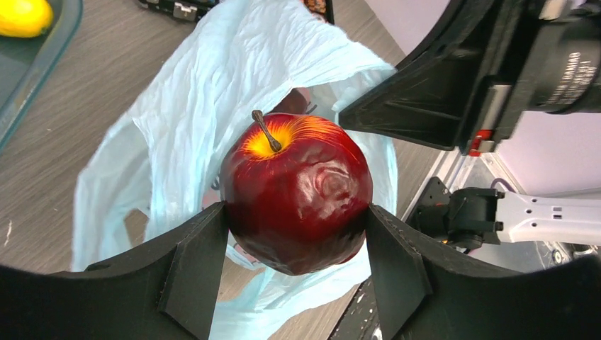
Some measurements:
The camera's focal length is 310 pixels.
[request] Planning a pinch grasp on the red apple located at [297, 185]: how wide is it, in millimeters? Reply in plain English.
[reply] To fit around the red apple located at [297, 185], the fingers should spread 67 millimeters.
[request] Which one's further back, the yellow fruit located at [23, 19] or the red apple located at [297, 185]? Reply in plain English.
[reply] Of the yellow fruit located at [23, 19] and the red apple located at [297, 185], the one with the larger depth is the yellow fruit.
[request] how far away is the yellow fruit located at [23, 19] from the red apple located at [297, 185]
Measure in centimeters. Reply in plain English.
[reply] The vector from the red apple located at [297, 185] to the yellow fruit located at [23, 19] has a length of 37 centimeters.
